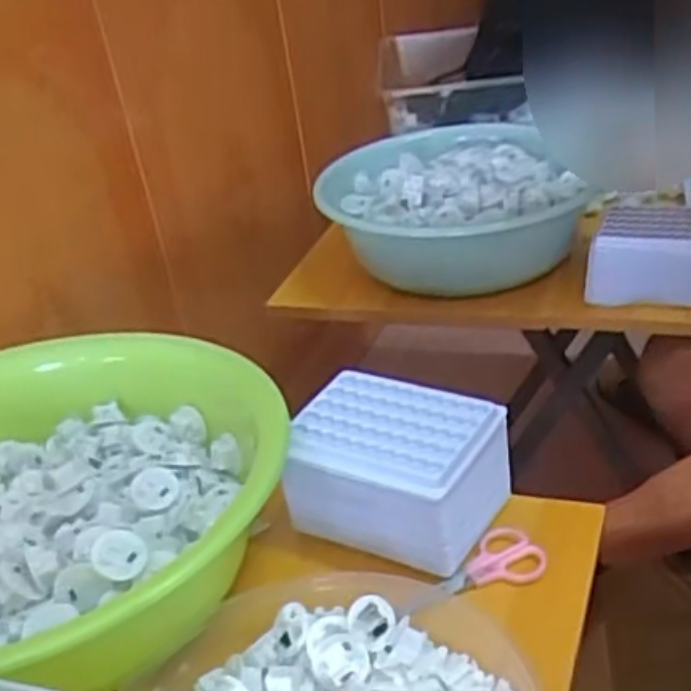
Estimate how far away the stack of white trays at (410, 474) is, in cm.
60.7
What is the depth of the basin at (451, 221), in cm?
94.4
